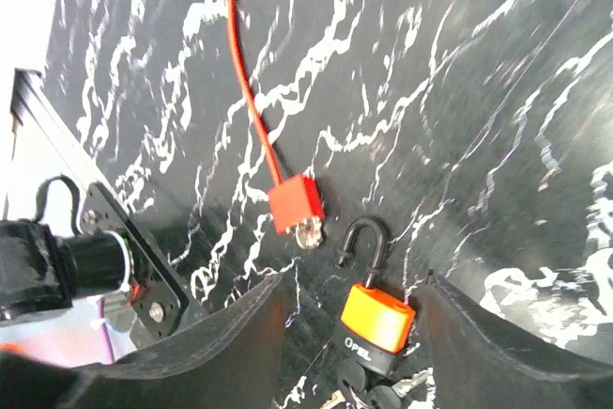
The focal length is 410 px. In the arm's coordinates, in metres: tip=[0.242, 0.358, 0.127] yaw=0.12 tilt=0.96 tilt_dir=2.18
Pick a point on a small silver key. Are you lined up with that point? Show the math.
Small silver key: pixel (402, 387)
Spot straight below the gripper: (446, 249)
Gap right in the image: about -0.029 m
Gap up in the image: about -0.091 m
Image right, in the arm's axes = (cos(yaw), sin(yaw)) = (cos(0.12), sin(0.12)) = (0.993, 0.120)
Image up, in the arm's axes = (-sin(yaw), cos(yaw)) = (-0.120, 0.993)
Move = gap right * image right + gap up * image up = -0.029 * (0.993, 0.120) + (-0.091) * (-0.120, 0.993) = (-0.018, -0.094) m
New position = tip + move = (0.242, 0.358) + (-0.018, -0.094) = (0.224, 0.264) m
Length of the move = sqrt((-0.018)^2 + (-0.094)^2) = 0.096 m
Lined up (within 0.02 m)? 0.096 >= 0.02, so no
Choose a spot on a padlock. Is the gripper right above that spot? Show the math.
Padlock: pixel (372, 329)
Spot straight below the gripper: (446, 249)
Gap right in the image: about -0.039 m
Gap up in the image: about -0.049 m
Image right, in the arm's axes = (cos(yaw), sin(yaw)) = (cos(0.12), sin(0.12)) = (0.993, 0.120)
Image up, in the arm's axes = (-sin(yaw), cos(yaw)) = (-0.120, 0.993)
Move = gap right * image right + gap up * image up = -0.039 * (0.993, 0.120) + (-0.049) * (-0.120, 0.993) = (-0.033, -0.053) m
New position = tip + move = (0.242, 0.358) + (-0.033, -0.053) = (0.209, 0.305) m
Length of the move = sqrt((-0.033)^2 + (-0.053)^2) = 0.062 m
Lined up (within 0.02 m)? 0.062 >= 0.02, so no
